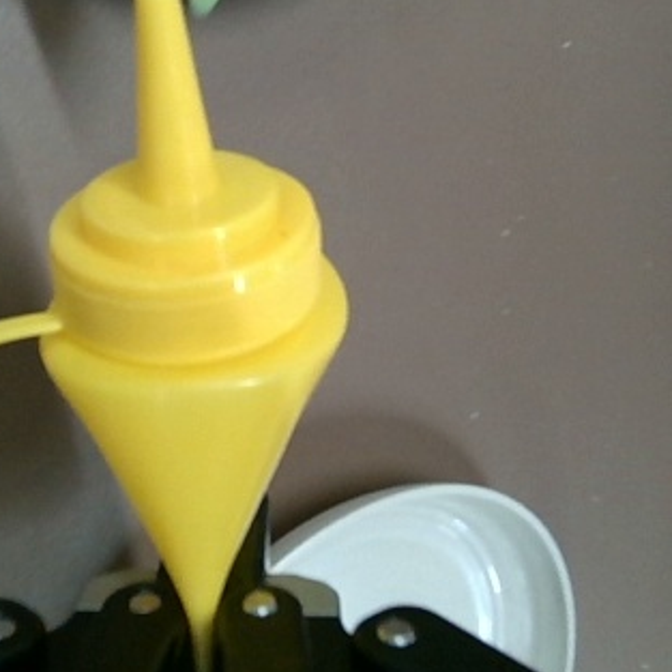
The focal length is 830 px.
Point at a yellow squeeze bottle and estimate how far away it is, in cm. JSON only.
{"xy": [198, 310], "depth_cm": 10.6}
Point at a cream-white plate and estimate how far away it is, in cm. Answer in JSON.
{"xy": [460, 552], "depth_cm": 30.9}
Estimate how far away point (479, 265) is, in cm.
30.7
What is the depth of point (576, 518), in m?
0.37
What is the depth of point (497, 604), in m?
0.33
